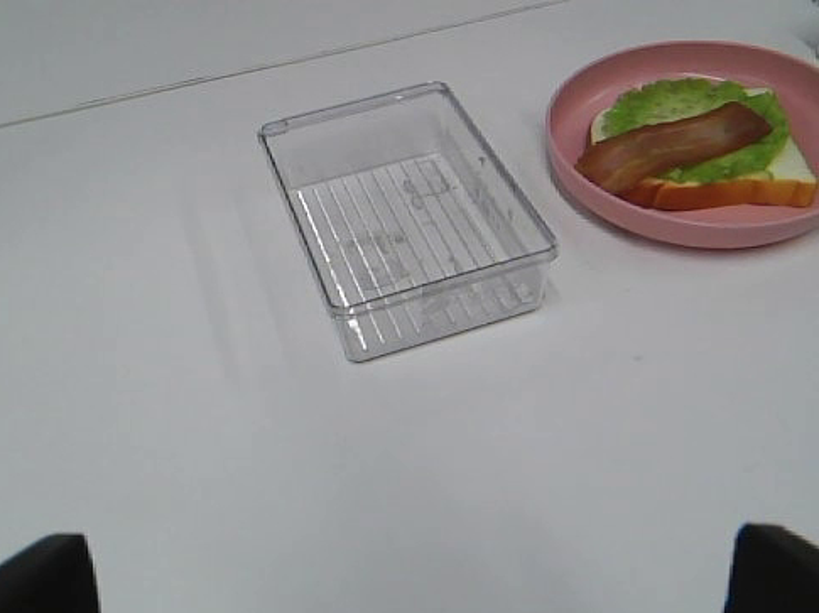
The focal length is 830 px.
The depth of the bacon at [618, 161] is 53.2 cm.
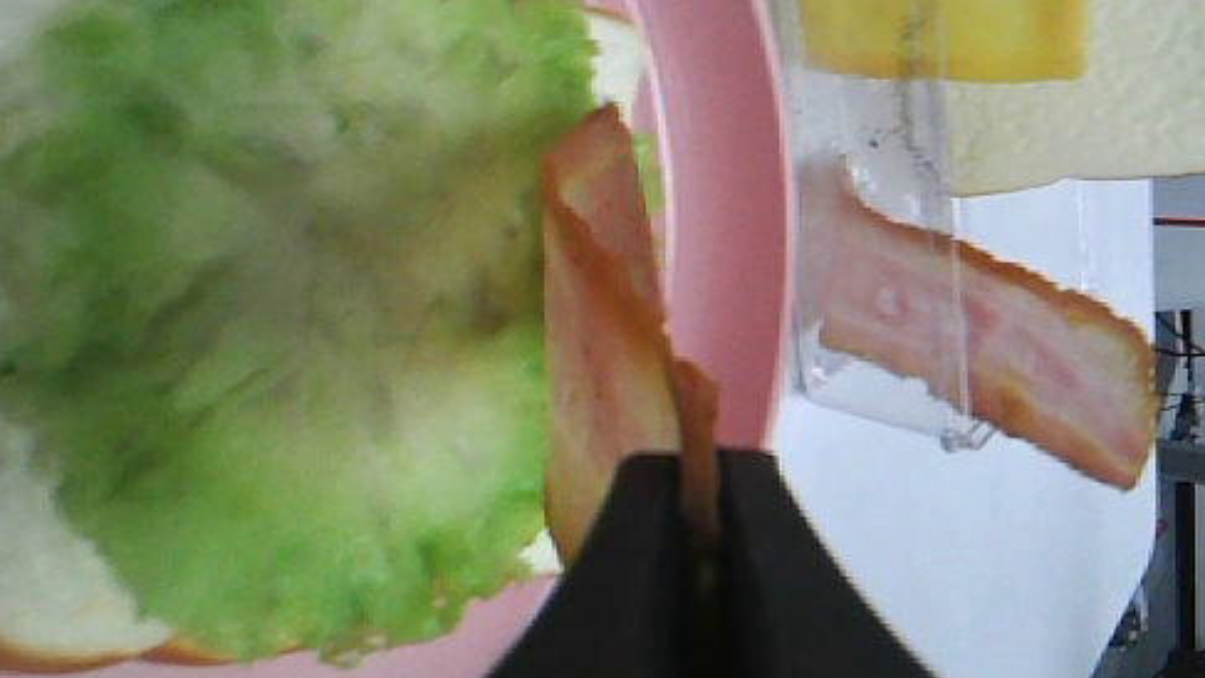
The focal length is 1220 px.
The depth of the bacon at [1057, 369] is 28.6 cm.
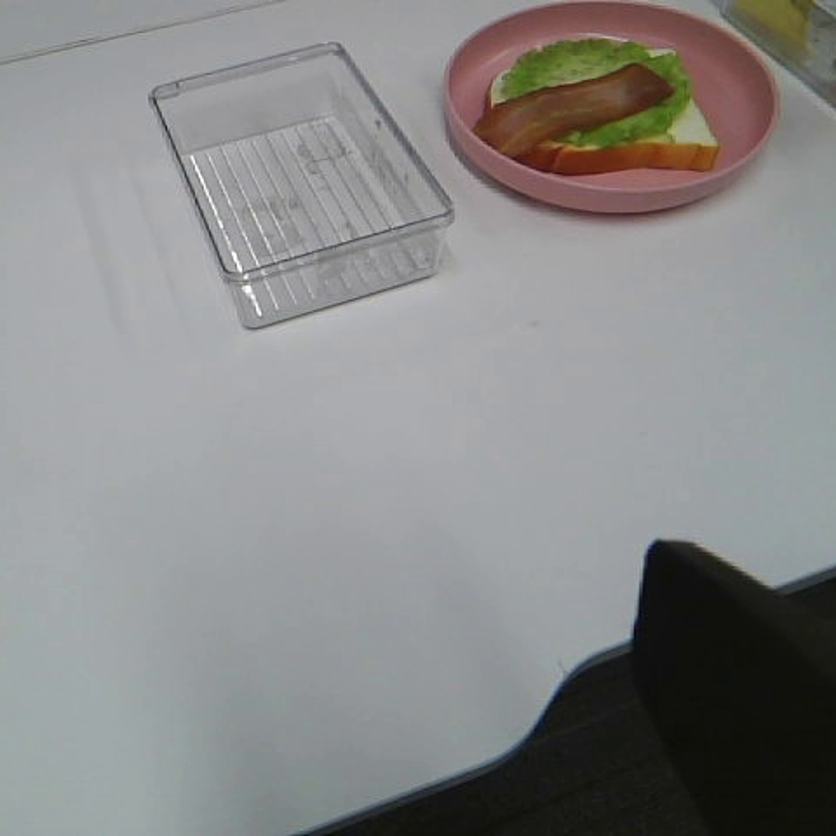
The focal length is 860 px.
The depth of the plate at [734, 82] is 57.3 cm.
